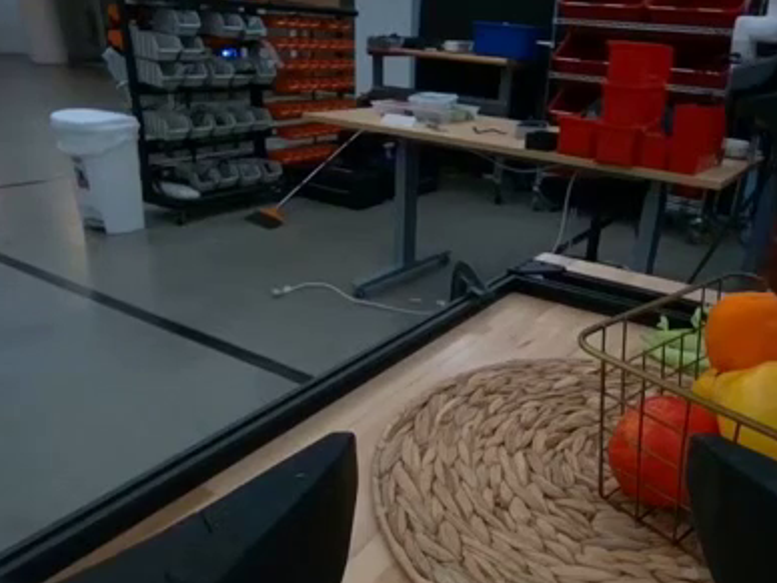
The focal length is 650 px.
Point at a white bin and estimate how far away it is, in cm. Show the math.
Position in the image: (97, 135)
Opposite edges: (93, 111), (101, 227)
Size in the image = √((101 - 93)² + (227 - 111)²) = 116 px
Actual size ≈ 60.5 cm
Depth = focal length × actual size / size in the image = 650 × 60.5 / 116 = 339.0 cm
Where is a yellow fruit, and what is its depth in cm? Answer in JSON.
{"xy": [773, 391], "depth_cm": 38.0}
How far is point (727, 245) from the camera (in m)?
3.657
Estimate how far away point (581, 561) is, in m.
0.399
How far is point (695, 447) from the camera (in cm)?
10.6
